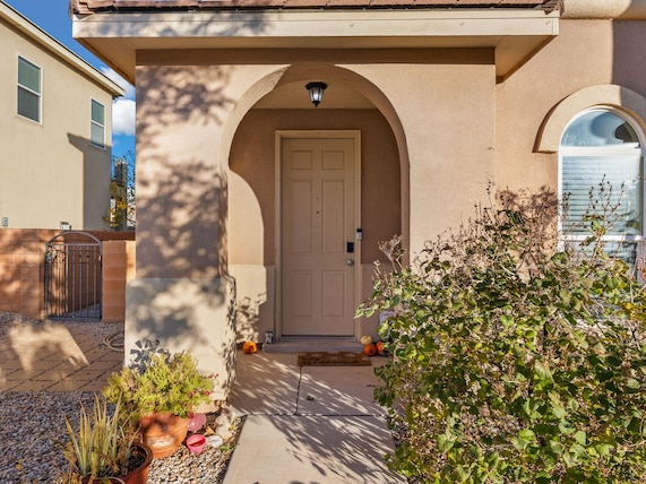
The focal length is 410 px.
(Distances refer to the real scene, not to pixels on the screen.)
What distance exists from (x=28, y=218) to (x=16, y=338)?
5.59m

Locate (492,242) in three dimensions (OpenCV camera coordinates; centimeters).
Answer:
(95, 0, 232)

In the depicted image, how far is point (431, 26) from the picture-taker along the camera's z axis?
3578mm

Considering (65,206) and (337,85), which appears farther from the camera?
(65,206)

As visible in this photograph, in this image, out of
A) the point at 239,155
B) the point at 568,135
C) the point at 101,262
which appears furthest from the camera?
the point at 101,262

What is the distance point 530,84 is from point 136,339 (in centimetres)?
486

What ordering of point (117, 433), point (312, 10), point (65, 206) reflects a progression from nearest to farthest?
point (117, 433)
point (312, 10)
point (65, 206)

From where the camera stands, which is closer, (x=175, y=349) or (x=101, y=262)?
(x=175, y=349)

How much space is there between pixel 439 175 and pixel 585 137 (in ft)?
6.62

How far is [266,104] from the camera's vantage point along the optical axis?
5539 mm

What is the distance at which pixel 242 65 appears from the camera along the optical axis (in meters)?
3.83

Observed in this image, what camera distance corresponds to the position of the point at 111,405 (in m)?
3.85

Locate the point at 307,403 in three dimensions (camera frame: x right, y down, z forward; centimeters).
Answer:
(-15, 155, 392)

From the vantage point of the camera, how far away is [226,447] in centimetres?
318

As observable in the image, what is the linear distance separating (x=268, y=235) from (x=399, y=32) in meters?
3.09

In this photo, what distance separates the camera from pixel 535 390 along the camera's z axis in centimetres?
156

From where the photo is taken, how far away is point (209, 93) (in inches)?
151

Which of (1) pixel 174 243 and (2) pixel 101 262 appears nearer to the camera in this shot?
(1) pixel 174 243

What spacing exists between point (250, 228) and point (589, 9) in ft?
15.5

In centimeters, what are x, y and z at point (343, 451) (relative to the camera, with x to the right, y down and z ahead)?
(15, 159, 310)

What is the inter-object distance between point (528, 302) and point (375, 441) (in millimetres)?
2004

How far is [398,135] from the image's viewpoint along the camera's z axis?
403 centimetres

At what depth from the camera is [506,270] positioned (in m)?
1.95
